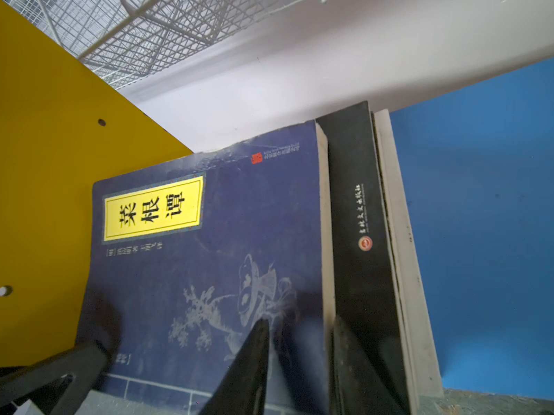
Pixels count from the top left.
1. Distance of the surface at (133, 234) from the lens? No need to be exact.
0.17 m.
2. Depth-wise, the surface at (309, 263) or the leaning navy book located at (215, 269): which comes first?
The surface at (309, 263).
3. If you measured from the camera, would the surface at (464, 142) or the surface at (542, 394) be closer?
The surface at (542, 394).
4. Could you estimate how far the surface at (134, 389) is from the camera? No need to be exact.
0.13 m.
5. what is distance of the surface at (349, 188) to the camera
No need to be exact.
0.11 m.
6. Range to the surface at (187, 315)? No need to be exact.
0.13 m.
